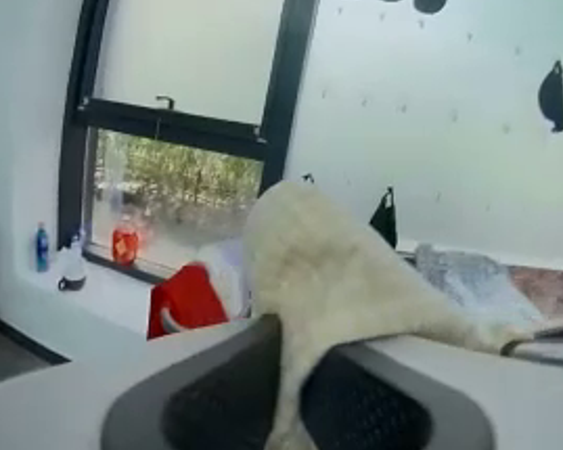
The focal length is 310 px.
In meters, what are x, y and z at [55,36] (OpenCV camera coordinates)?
(-0.906, -0.699, 0.954)

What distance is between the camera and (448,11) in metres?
0.914

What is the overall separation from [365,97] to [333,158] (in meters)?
0.256

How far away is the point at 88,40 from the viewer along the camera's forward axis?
3.527 ft

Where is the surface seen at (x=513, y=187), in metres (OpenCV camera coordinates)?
(0.913, -0.117, 1.075)

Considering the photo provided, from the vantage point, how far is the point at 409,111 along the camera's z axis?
3.470 ft

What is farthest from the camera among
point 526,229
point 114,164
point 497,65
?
point 114,164

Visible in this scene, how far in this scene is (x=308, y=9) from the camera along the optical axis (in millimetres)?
934

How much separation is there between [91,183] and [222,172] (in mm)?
673

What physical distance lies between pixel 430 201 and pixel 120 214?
132.6 centimetres

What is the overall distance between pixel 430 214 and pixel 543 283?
0.657 m

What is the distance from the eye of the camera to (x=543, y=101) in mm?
951

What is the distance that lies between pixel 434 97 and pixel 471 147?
0.242m

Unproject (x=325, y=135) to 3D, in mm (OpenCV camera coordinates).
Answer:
(163, -332, 1133)

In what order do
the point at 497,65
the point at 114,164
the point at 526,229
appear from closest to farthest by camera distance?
the point at 497,65 < the point at 526,229 < the point at 114,164

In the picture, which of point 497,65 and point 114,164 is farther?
point 114,164

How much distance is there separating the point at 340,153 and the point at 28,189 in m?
1.253

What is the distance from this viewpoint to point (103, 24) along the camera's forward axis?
1.082 m

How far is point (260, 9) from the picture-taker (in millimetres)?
999

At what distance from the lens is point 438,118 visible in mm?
1047

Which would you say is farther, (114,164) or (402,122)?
(114,164)

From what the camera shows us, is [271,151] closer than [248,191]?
Yes

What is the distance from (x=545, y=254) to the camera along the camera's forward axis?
113.4cm
